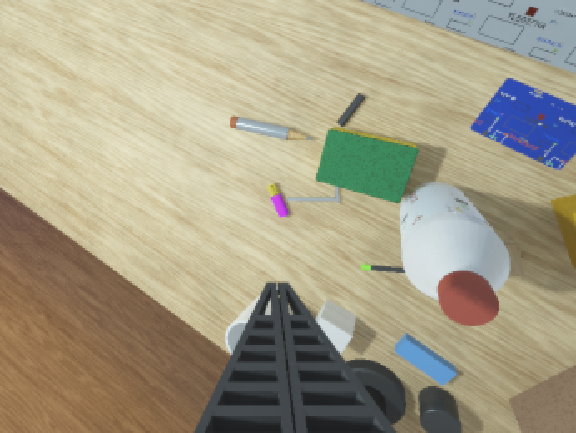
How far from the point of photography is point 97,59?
0.433 metres

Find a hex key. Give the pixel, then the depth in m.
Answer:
(317,199), 0.400 m

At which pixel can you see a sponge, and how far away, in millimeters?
(367, 164), 334 millimeters

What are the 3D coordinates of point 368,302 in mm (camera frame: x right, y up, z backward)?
(100, -107, -431)

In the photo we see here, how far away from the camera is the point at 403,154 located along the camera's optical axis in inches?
12.66

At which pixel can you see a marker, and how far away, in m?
[267, 129], 0.377 m

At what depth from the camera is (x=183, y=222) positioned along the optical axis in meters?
0.481

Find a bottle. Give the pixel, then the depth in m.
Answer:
[451, 252], 0.230 m

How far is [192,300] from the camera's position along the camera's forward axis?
528mm

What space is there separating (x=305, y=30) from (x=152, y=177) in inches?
12.11

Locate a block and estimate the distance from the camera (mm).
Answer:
[337, 323], 413 mm

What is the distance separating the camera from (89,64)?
1.445 feet

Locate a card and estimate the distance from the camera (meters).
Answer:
(536,124), 0.318 meters

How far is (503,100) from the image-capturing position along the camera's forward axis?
0.318 m

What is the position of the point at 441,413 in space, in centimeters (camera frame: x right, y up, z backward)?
(17.3, -22.5, -40.9)

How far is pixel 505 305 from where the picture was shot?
383 mm

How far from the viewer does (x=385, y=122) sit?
1.160ft

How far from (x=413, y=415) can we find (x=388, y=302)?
16.7 centimetres
